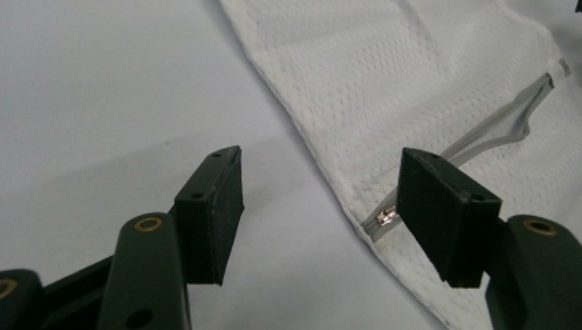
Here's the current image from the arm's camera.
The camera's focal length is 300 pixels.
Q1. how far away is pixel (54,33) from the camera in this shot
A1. Approx. 13.7 cm.

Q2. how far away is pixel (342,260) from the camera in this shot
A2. Approx. 14.4 cm.

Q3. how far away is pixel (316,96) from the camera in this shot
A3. Approx. 17.1 cm.

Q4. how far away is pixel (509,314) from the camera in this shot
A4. Approx. 6.2 cm.

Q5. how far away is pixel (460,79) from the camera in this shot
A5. Approx. 22.1 cm.

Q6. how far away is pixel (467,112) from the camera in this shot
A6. Approx. 20.4 cm.

